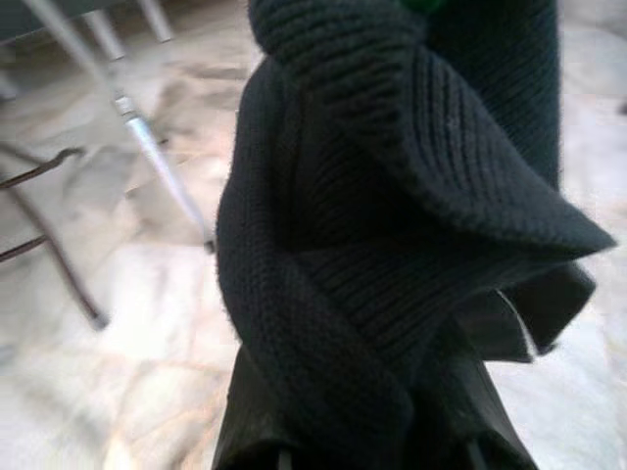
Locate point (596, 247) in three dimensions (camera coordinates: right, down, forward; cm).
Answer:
(5.1, 0.2, 7.2)

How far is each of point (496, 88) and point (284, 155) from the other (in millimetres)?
39

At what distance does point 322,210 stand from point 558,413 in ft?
2.646

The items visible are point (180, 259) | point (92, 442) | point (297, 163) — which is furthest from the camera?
point (180, 259)

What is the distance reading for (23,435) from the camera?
2.535 ft

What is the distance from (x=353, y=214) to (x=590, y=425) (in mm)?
819

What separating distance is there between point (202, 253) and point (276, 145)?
885mm

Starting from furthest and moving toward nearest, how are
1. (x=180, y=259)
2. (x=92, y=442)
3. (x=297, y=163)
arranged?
(x=180, y=259), (x=92, y=442), (x=297, y=163)

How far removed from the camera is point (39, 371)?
0.826 m

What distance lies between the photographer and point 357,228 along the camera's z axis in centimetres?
6.2

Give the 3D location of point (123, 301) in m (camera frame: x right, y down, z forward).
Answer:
(-0.426, 0.140, 0.879)

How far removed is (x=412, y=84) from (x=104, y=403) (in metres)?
0.907

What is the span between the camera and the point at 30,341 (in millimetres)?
858

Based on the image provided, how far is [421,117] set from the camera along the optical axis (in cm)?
6.8

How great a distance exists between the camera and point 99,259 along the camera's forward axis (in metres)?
0.931

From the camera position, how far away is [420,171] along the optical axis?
0.067 m

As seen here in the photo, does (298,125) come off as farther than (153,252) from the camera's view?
No

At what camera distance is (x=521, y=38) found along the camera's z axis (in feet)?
0.216

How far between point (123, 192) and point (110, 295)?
0.289 metres

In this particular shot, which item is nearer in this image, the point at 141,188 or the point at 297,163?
the point at 297,163

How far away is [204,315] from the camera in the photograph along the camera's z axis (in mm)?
844

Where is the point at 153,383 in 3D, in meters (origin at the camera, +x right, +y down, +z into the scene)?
(-0.324, 0.291, 0.789)

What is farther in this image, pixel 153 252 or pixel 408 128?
pixel 153 252
